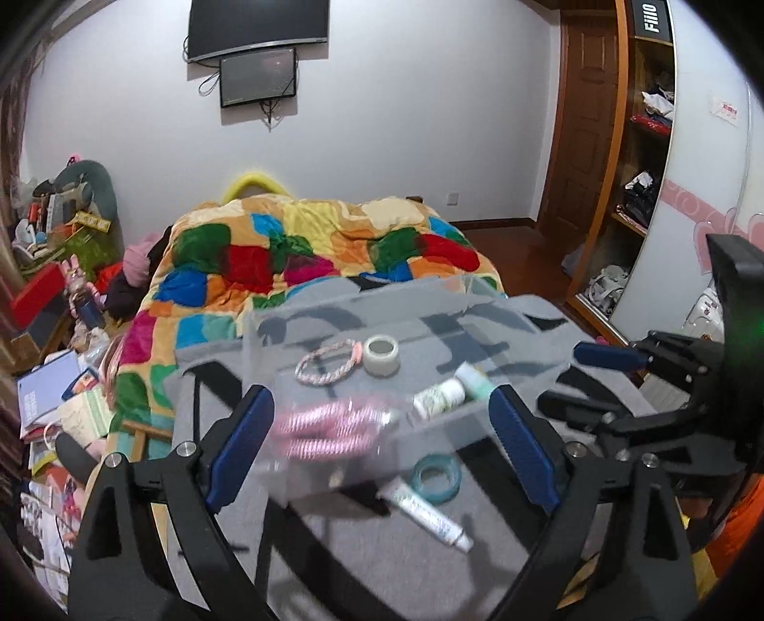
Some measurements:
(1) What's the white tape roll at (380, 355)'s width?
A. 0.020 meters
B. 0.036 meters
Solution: B
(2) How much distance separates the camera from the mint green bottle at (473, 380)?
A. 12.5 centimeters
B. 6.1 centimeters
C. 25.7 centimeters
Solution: C
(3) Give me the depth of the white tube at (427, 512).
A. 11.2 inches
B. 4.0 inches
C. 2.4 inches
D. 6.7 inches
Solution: D
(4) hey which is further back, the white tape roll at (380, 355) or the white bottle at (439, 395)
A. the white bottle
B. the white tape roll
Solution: B
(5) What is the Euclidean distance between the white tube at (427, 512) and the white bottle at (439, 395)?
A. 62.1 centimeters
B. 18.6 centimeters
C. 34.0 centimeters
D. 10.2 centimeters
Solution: D
